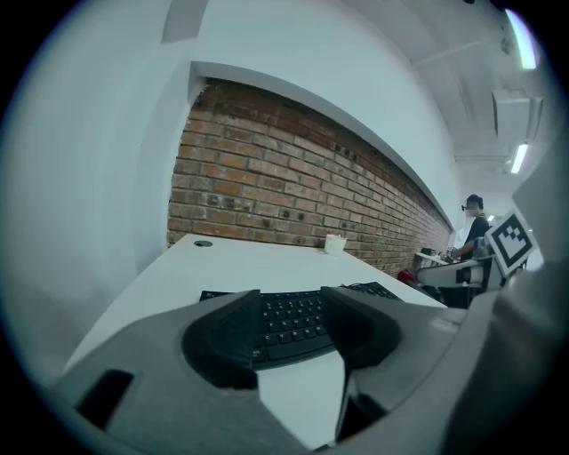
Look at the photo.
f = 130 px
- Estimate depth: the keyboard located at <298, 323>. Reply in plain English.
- 17.5 centimeters or so.
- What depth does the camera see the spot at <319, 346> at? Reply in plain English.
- Approximately 14.3 centimeters.
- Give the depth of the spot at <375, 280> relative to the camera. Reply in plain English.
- 41.1 centimeters or so.
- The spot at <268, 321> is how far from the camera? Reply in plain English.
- Looks like 17.0 centimeters.
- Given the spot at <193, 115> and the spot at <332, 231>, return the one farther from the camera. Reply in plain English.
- Looks like the spot at <332, 231>.
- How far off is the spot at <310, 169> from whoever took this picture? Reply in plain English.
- Around 61.6 centimeters.
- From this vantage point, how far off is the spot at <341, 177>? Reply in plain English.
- I'd estimate 68.6 centimeters.
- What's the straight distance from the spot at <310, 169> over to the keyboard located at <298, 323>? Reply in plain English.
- About 61.5 centimeters apart.
